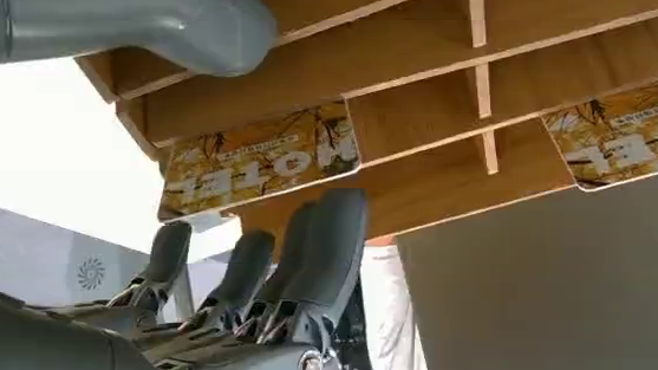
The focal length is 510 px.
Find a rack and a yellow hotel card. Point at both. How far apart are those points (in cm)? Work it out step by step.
Rack: at (432, 24), depth ~ 14.2 cm
Yellow hotel card: at (262, 161), depth ~ 13.8 cm
Gap in the image plane ~ 6.1 cm
Depth gap = 14.2 - 13.8 = 0.4 cm
Distance = sqrt(gap in the image plane**2 + depth gap**2) = sqrt(6.1**2 + 0.4**2) = 6.1 cm
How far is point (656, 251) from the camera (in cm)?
25.0
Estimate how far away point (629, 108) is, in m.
0.14
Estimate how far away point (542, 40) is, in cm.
13.3
